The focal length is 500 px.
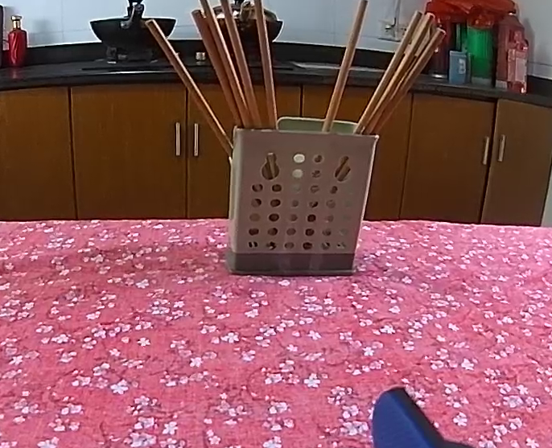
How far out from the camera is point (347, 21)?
6.944 ft

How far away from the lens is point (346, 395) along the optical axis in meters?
0.316

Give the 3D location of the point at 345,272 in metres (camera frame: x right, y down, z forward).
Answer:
(0.071, 0.048, 0.498)

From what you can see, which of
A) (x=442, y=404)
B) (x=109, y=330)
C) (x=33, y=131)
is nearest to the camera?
(x=442, y=404)

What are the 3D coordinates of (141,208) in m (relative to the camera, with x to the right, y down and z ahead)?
(-0.454, -0.054, 1.630)

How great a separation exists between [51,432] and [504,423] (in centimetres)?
29.5

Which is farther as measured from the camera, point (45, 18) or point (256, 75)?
point (45, 18)

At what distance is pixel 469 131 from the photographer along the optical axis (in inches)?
70.32

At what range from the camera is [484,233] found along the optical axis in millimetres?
666

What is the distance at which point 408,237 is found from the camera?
61.7 cm

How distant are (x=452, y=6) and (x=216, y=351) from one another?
7.096 feet

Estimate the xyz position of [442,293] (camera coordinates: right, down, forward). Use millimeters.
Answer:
(168, 65, 473)

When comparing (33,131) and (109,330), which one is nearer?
(109,330)

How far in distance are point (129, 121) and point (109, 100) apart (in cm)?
9.1

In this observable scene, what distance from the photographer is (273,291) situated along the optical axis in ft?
1.457

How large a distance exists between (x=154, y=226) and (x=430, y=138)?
143.1 centimetres

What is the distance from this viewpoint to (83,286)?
0.414 meters

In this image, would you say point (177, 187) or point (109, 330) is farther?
point (177, 187)

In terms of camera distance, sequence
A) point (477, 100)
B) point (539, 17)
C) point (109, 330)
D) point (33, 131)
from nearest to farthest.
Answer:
point (109, 330) < point (33, 131) < point (477, 100) < point (539, 17)

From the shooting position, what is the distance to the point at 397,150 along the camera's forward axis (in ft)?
5.749

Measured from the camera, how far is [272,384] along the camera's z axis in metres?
0.321

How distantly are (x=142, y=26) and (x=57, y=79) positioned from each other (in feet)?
1.172

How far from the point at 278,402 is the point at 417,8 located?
2.293m
